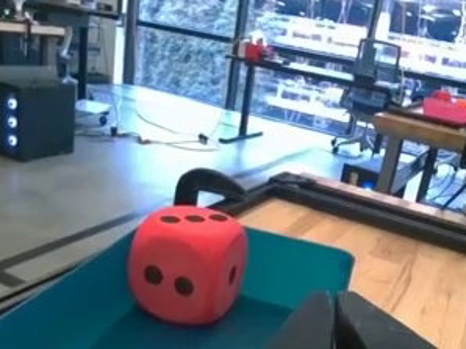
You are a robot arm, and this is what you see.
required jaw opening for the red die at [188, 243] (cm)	10
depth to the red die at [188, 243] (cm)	40
